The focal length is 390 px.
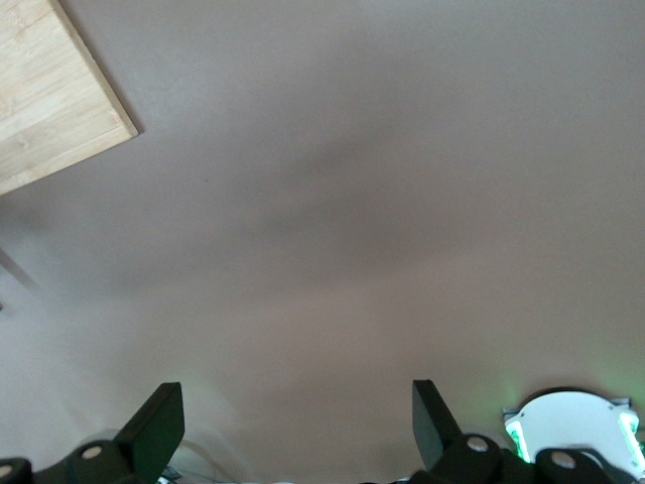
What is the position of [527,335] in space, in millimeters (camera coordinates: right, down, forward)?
(295, 133, 564)

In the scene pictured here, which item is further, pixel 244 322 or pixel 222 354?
pixel 222 354

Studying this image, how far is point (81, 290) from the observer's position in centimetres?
70.6

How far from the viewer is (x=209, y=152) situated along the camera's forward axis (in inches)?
20.01

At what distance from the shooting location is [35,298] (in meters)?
0.74

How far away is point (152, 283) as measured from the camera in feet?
2.16

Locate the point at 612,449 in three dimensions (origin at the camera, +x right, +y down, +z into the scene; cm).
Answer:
(39.8, 28.5, 53.7)

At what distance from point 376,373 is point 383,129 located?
419mm

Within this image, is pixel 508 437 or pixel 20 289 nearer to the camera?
pixel 508 437

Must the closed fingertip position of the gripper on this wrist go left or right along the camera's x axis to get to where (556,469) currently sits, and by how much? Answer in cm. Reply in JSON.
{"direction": "right", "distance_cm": 6.6}

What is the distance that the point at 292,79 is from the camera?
438 millimetres

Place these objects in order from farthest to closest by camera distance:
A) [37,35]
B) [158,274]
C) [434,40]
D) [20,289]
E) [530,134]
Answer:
[20,289], [158,274], [37,35], [530,134], [434,40]

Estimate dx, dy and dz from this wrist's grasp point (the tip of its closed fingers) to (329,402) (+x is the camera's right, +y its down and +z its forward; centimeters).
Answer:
(1.9, 24.3, 57.7)

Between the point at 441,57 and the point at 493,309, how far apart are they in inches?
13.54

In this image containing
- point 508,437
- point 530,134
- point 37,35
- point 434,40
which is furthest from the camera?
point 508,437

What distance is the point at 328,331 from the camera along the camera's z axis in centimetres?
63.9

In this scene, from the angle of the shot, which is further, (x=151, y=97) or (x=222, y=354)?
(x=222, y=354)

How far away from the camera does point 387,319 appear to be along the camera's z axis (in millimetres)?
600

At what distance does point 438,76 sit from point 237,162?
0.26m

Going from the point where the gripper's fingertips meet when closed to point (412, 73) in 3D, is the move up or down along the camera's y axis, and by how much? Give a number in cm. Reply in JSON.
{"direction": "up", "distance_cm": 24.0}

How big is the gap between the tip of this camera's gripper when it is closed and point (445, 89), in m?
0.36

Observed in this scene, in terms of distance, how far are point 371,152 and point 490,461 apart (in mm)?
403

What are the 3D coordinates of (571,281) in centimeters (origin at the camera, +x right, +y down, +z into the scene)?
(32.2, 5.0, 50.4)

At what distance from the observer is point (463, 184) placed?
1.520 ft

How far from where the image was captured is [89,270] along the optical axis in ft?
2.21

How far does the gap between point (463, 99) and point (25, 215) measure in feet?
2.23

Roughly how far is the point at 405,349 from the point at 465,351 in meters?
0.09
